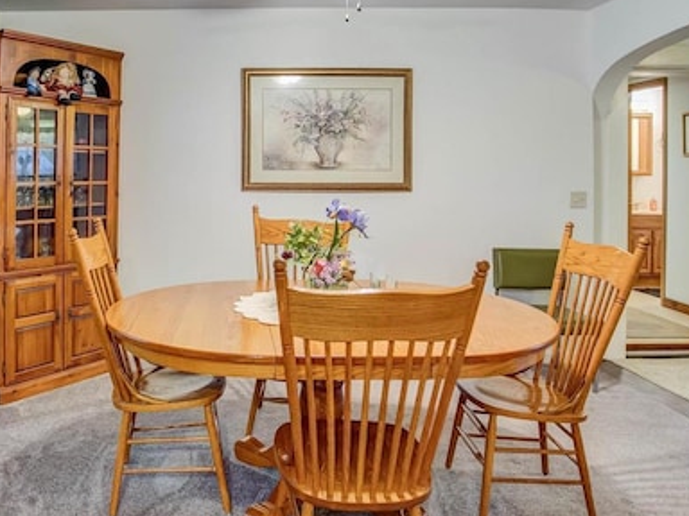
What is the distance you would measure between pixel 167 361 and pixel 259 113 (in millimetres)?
2619

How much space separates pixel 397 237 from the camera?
4.27 metres

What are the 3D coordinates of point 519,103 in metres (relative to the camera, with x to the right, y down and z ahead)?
(1.13, -1.01, 4.30)

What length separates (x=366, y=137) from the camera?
4.19 metres

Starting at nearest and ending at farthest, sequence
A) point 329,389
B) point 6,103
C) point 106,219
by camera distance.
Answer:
point 329,389 → point 6,103 → point 106,219

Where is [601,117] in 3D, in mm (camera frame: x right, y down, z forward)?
(1683, -933, 4412)

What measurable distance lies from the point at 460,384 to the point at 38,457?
1764 mm

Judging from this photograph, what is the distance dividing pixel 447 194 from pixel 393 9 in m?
1.24

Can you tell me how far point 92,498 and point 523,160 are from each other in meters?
3.28

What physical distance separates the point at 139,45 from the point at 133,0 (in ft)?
1.05

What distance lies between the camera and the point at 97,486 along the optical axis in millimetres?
2428

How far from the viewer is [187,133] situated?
411 cm

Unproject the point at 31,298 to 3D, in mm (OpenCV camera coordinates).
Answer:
(-1693, 219, 3354)

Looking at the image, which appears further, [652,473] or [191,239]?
[191,239]

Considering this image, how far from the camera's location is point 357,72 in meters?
4.13

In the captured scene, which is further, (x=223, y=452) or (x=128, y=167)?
(x=128, y=167)

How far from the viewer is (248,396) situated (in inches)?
141

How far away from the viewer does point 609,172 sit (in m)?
4.52

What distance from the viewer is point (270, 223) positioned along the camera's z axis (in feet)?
10.7

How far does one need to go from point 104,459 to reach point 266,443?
2.25 feet

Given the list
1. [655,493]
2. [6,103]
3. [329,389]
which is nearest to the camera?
[329,389]

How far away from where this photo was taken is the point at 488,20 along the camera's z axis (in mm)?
4221

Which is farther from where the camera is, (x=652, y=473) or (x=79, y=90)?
(x=79, y=90)
